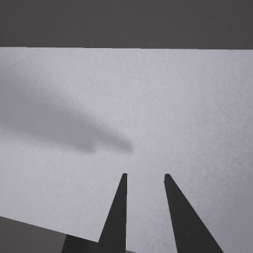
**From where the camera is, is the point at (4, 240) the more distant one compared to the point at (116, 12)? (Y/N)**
Y

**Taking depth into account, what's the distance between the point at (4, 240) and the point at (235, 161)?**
1485 millimeters

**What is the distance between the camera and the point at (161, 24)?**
155 millimeters

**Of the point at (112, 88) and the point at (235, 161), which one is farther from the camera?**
the point at (235, 161)

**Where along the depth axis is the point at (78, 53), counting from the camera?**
164 millimeters

